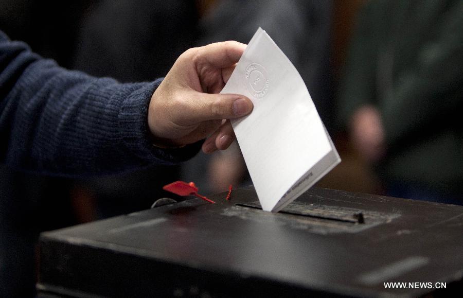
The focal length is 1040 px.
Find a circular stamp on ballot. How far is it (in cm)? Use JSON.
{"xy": [256, 80], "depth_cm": 95.5}
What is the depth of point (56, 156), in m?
1.217
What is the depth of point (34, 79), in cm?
124.3
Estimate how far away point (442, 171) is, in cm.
143.3
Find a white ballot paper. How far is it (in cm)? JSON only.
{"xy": [279, 125], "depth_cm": 93.4}
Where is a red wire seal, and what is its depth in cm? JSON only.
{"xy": [189, 190], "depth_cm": 101.1}
